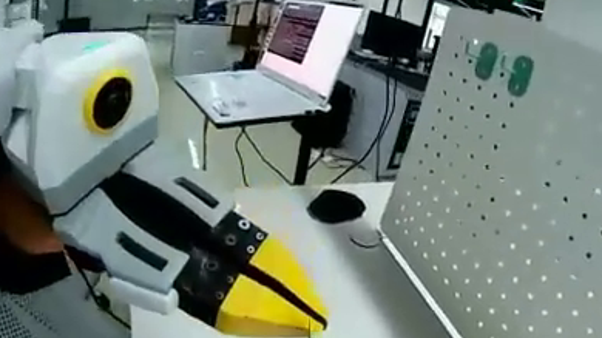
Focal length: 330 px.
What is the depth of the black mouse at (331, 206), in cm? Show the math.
Physical size ≈ 10.2 cm
Edge pixels: (309, 206), (365, 206)
Size in pixels = 365 - 309 = 56 px
Depth = focal length · physical size / size in pixels = 330 · 10.2 / 56 = 60.1 cm
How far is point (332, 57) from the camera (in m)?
0.661
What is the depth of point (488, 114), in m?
0.320
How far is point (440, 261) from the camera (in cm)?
39.9
